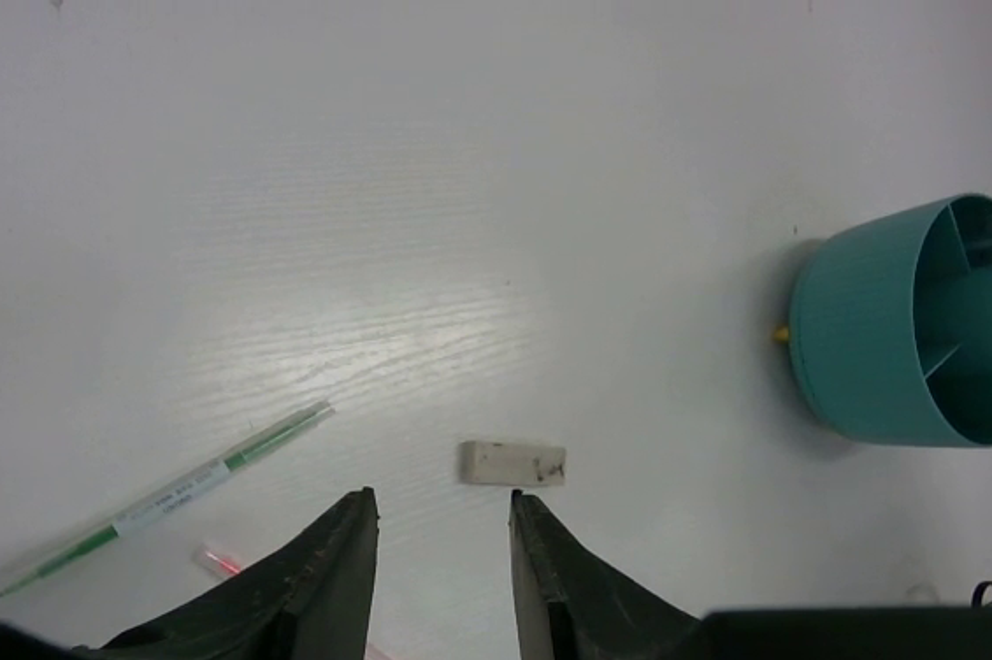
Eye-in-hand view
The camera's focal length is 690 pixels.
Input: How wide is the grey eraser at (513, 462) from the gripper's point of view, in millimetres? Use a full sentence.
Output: The real-world width of the grey eraser at (513, 462) is close to 23 millimetres.
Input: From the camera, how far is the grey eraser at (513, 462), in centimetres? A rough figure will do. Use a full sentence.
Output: The distance from the camera to the grey eraser at (513, 462) is 35 centimetres.
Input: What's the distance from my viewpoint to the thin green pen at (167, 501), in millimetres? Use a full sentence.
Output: From the lens, the thin green pen at (167, 501) is about 277 millimetres away.
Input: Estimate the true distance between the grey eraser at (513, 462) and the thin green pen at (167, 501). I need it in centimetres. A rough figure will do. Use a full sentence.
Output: The distance separating the grey eraser at (513, 462) and the thin green pen at (167, 501) is roughly 16 centimetres.
